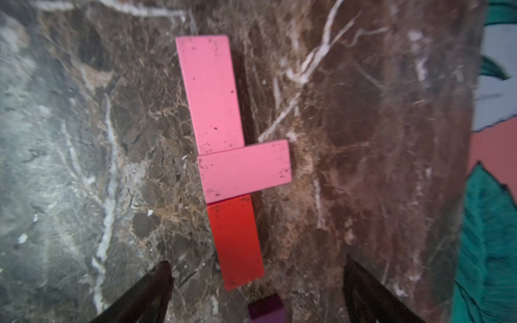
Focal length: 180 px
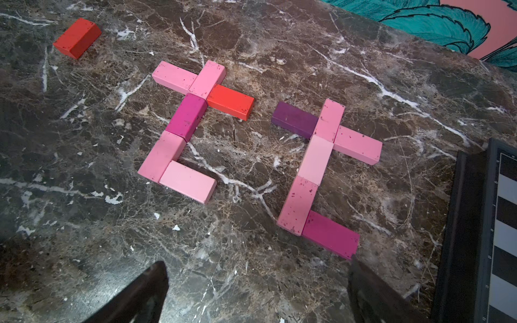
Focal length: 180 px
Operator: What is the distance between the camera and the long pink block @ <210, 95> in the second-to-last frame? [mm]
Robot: 107 mm
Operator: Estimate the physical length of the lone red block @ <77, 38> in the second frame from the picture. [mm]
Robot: 64 mm
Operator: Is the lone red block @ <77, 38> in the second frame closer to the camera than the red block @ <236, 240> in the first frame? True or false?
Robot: false
